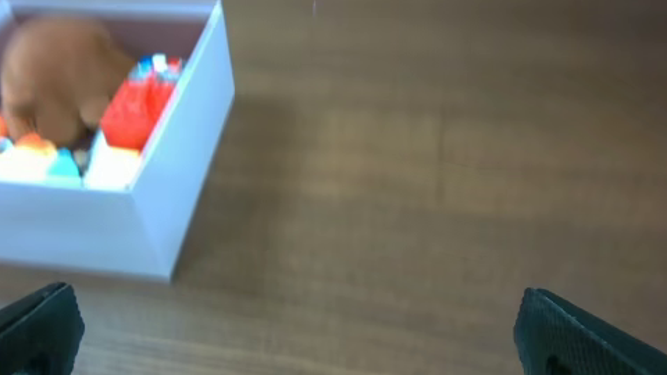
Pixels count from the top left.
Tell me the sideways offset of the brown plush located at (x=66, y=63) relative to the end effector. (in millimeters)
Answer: 166 mm left.
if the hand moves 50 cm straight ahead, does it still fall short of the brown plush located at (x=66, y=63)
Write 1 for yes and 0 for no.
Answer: 0
